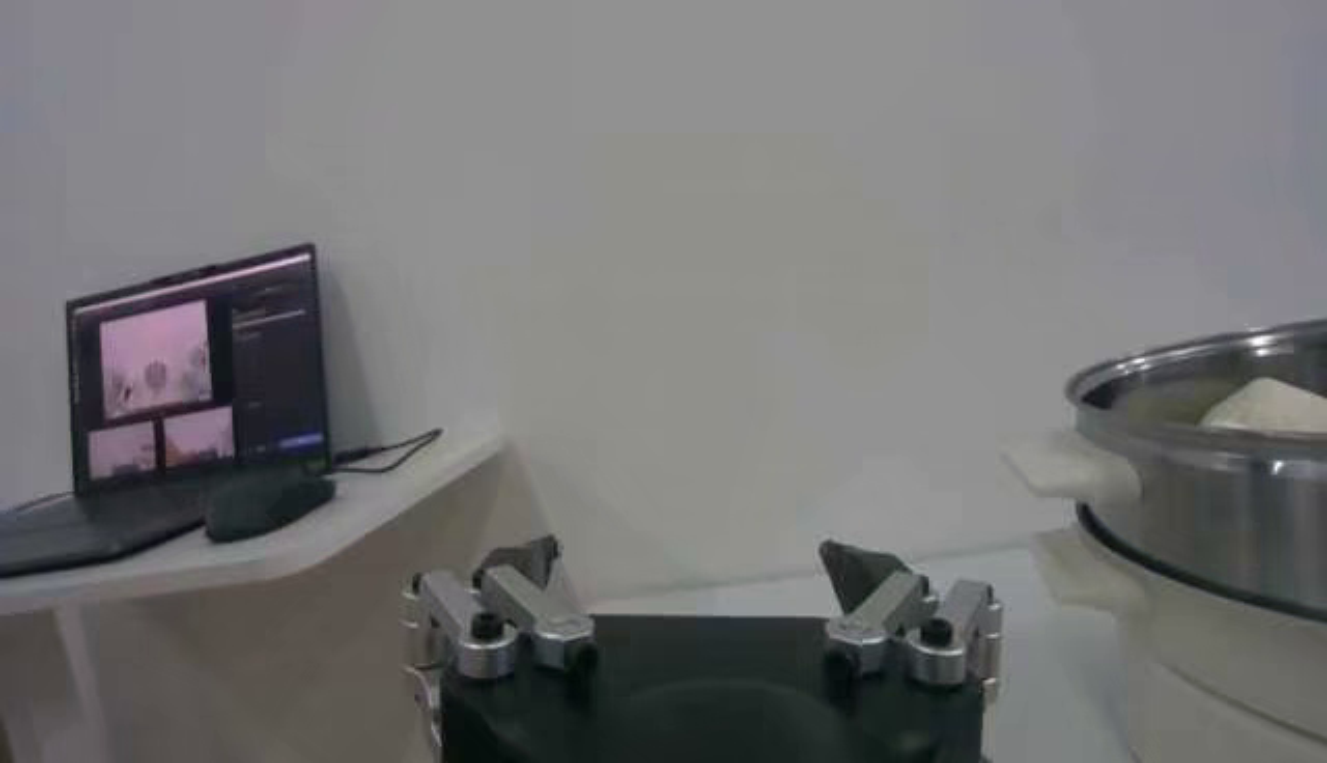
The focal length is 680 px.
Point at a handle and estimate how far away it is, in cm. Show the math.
Pixel: (1058, 461)
Opposite edges: (1004, 454), (1139, 477)
Size in the image = √((1139 − 1004)² + (477 − 454)²) = 137 px
True size ≈ 7.0 cm
Depth = focal length × true size / size in the image = 680 × 7.0 / 137 = 34.7 cm
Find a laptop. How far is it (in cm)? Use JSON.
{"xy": [195, 345], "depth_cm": 82.6}
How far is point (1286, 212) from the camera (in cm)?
62.2
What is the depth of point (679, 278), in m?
0.745
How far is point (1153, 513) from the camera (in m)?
0.325
